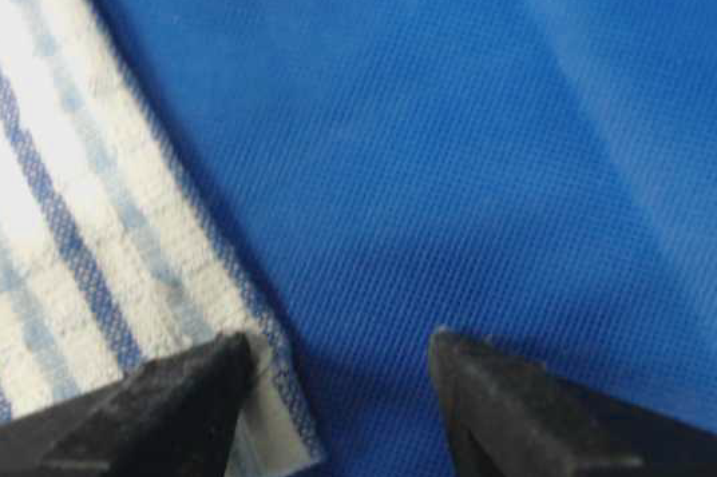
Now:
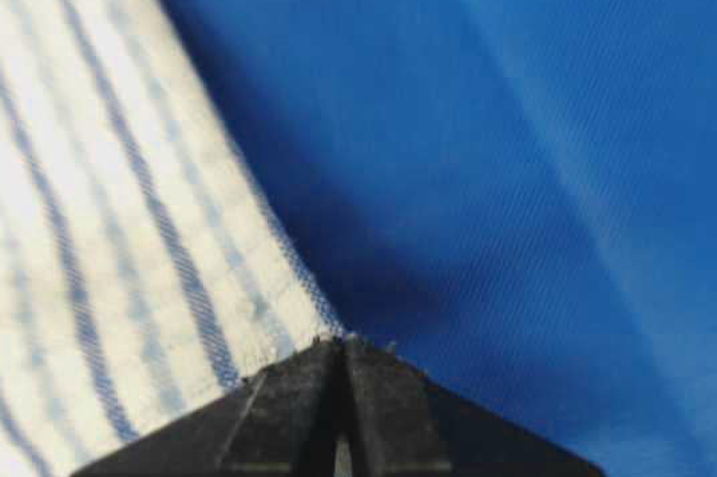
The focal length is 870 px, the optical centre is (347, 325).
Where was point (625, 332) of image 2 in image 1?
[653, 253]
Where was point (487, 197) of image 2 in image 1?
[471, 79]
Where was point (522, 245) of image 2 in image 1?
[517, 142]
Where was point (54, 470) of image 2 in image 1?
out of view
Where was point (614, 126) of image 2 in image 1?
out of view
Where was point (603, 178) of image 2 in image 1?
[625, 50]
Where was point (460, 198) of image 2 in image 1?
[436, 82]
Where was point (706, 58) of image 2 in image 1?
out of view
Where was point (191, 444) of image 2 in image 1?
on the gripper
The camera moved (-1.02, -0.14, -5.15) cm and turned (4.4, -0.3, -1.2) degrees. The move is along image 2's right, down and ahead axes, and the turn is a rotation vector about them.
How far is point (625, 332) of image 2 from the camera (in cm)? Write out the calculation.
Match in image 1: (653, 253)
Lens distortion: small
Without the rotation = (653, 253) rotated by (-4.4, 0.3, 1.2) degrees = (658, 326)
Disparity in x = 658 - 625 = 33 px
Pixels from centre = 658 - 347 = 311 px
Depth = (focal length · move right - pixels from centre · move ahead) / disparity = (870 · (-1.02) - 311 · (-5.15)) / 33 = (-887.4 - (-1601.65)) / 33 = 714.25 / 33 = 21.6 cm
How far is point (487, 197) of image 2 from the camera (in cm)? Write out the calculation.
Match in image 1: (471, 79)
Lens distortion: small
Without the rotation = (471, 79) rotated by (-4.4, 0.3, 1.2) degrees = (478, 152)
Disparity in y = 152 - 197 = -45 px
Pixels from centre = 152 - 325 = -173 px
Depth = (focal length · move down - pixels from centre · move ahead) / disparity = (870 · (-0.14) - (-173) · (-5.15)) / (-45) = (-121.8 - 890.95) / (-45) = -1012.75 / (-45) = 22.5 cm
